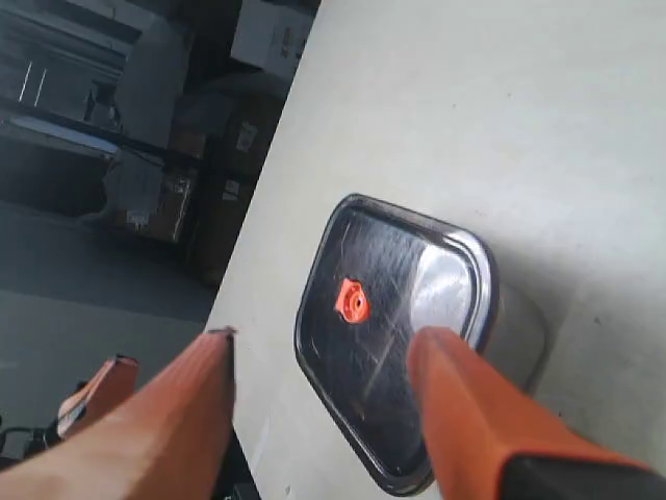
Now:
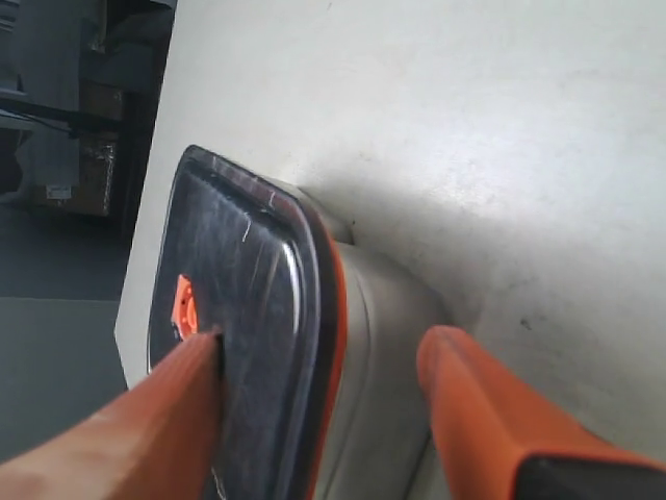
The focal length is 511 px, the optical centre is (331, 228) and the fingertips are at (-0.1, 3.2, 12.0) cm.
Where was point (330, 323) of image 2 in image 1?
[495, 303]
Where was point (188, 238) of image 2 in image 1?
[356, 253]
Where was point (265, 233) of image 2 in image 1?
[444, 252]
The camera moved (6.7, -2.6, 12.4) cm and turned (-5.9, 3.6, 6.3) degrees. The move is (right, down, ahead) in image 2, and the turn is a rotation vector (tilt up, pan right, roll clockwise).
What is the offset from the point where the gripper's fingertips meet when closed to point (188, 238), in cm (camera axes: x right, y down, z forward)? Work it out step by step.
Same point in image 1: (356, 253)
Lens distortion: small
With the camera's turn undone = (356, 253) rotated by (5.9, -3.6, -6.3) degrees = (324, 199)
Parallax in x = 324 − 188 = 136 px
Pixels from centre = 324 − 331 = -7 px
Depth = (focal length × move right − pixels from centre × move ahead) ÷ parallax = (511 × 6.7 − (-7) × 12.4) ÷ 136 = (3423.7 − (-86.8)) ÷ 136 = 3510.5 ÷ 136 = 25.8 cm
Right of the camera = (x − centre x) × depth ÷ focal length = (188 − 331) × 25.8 ÷ 511 = -7.2 cm
Down from the camera = (y − centre y) × depth ÷ focal length = (238 − 228) × 25.8 ÷ 511 = 0.5 cm
From the fingertips = (right, down, depth) − fingertips = (-7.2, 0.5, 25.8) − (-0.1, 3.2, 12.0) = (-7.1, -2.7, 13.8) cm
Between the fingers? no
